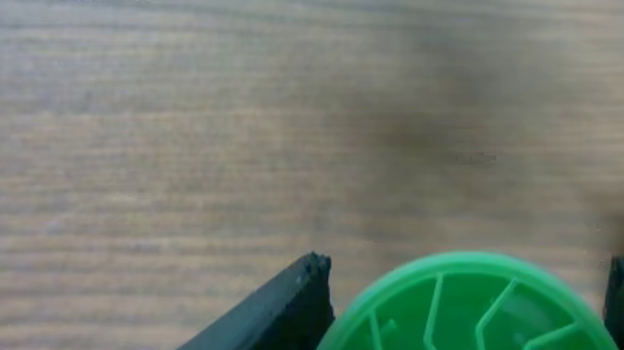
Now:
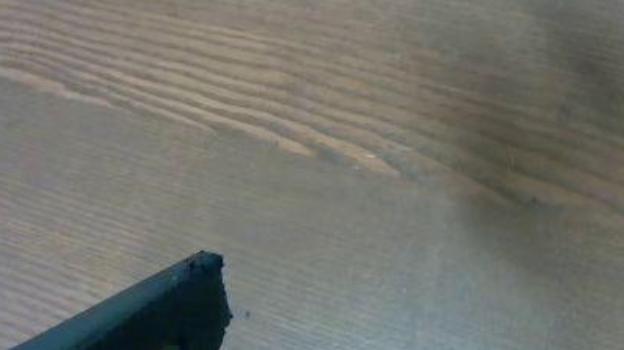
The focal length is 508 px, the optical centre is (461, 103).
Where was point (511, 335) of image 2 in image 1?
out of view
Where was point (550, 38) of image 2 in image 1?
[285, 134]
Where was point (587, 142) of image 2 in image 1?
[355, 263]
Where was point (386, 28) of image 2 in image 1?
[50, 178]
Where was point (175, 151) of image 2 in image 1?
out of view
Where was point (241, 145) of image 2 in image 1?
out of view
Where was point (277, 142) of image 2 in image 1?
out of view
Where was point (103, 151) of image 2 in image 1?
out of view
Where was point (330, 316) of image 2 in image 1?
out of view
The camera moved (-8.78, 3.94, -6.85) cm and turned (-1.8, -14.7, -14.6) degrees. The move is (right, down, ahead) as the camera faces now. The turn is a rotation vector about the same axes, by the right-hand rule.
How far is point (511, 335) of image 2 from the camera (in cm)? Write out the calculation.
Same point in image 1: out of view, so can't triangulate
Estimated depth ≈ 29.0 cm
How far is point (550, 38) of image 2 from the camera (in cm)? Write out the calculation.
Same point in image 1: (285, 134)
Lens distortion: small
With the camera's turn undone = (285, 134) rotated by (1.8, 14.7, 14.6) degrees = (421, 90)
Disparity in x = 421 - 550 = -129 px
Pixels from centre = 421 - 461 = -40 px
Depth = (focal length · move right - pixels from centre · move ahead) / disparity = (508 · (-8.78) - (-40) · (-6.85)) / (-129) = (-4460.24 - 274) / (-129) = -4734.24 / (-129) = 36.7 cm
